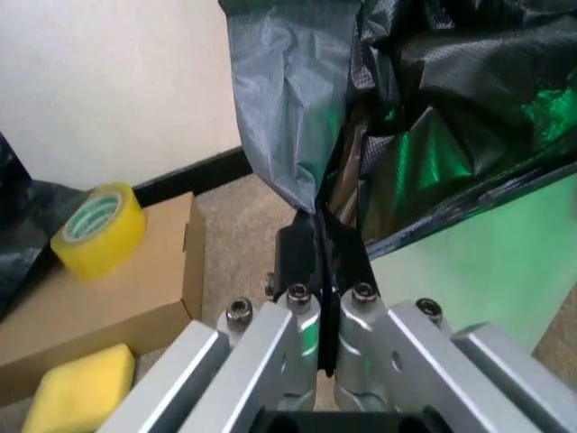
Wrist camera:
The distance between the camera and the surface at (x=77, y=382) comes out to 33 cm.
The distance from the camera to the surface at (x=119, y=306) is 37 cm.
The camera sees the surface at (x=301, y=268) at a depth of 11 cm.
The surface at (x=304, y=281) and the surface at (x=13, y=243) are 50 cm apart.
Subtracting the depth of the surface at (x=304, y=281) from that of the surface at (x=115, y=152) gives 42 cm.
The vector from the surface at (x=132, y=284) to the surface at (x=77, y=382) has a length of 10 cm.
